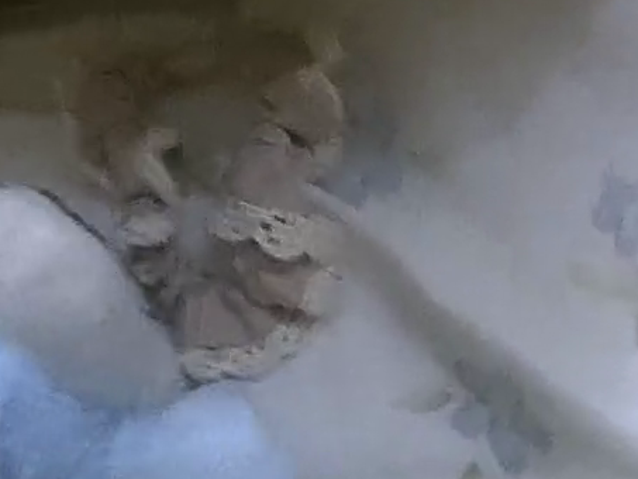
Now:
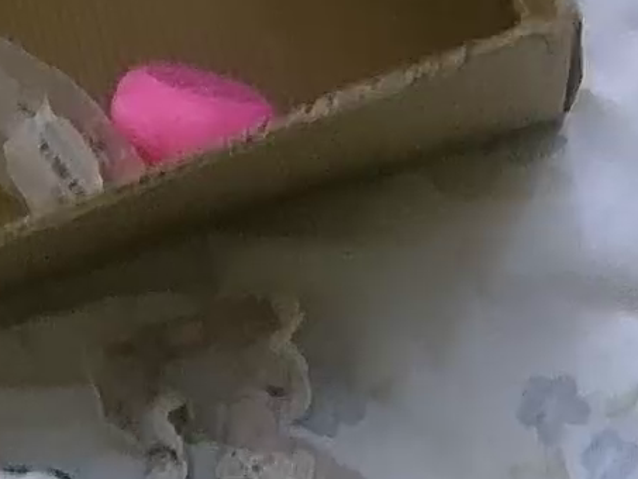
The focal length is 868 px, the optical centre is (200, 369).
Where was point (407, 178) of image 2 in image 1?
out of view
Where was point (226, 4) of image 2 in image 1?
out of view
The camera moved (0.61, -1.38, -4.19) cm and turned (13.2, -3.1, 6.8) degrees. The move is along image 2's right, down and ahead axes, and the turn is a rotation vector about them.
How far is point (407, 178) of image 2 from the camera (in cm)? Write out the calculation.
Same point in image 1: out of view, so can't triangulate
Depth by eye ≈ 20.7 cm
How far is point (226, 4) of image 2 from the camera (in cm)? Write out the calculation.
Same point in image 1: out of view, so can't triangulate
Depth by eye ≈ 23.2 cm
